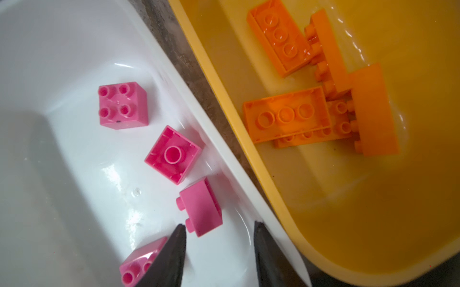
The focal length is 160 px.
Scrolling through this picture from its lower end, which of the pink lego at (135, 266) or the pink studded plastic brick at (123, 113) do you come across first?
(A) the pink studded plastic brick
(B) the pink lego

B

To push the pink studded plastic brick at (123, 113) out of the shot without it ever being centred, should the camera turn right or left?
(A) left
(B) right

B

